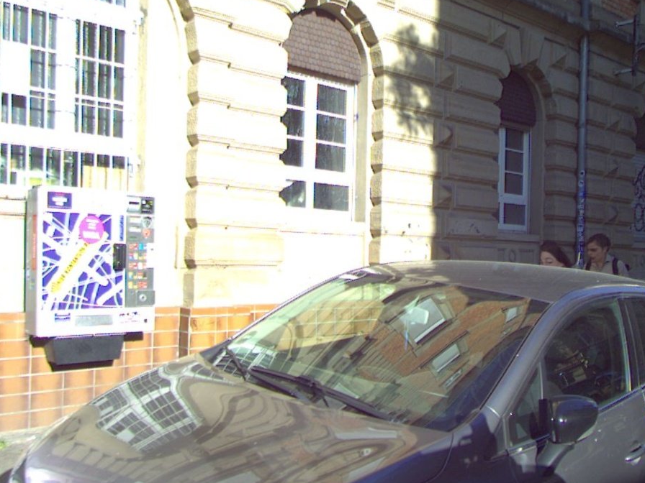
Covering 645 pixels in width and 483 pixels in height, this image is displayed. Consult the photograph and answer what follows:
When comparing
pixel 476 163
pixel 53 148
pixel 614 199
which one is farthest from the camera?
pixel 614 199

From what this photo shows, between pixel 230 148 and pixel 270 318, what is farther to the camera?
pixel 230 148

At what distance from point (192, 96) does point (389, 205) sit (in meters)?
2.60

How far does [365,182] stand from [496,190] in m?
2.11

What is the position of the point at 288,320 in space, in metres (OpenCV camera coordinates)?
(-0.16, 0.35, 3.33)

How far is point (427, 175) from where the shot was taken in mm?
8223

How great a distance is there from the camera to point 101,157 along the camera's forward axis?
19.1 feet

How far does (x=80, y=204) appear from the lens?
16.7ft

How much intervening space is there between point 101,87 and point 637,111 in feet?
28.6

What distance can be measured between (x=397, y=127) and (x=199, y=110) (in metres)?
2.61

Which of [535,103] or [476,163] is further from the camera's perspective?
[535,103]

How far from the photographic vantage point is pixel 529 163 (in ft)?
33.6

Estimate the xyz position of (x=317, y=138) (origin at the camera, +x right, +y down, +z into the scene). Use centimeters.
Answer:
(-5, -106, 762)

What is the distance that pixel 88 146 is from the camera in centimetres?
578

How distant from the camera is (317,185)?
7605 millimetres

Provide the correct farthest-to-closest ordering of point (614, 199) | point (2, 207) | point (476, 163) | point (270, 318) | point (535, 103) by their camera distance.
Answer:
point (614, 199) > point (535, 103) > point (476, 163) > point (2, 207) > point (270, 318)

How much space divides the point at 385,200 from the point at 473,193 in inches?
58.1

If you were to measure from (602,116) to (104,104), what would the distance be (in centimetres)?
757

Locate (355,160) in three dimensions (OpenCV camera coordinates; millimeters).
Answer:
(360, -855, 7912)

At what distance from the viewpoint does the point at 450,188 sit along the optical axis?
8.30m

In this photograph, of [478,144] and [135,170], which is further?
[478,144]

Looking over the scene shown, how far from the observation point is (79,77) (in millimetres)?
5562

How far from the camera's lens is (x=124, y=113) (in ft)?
19.4
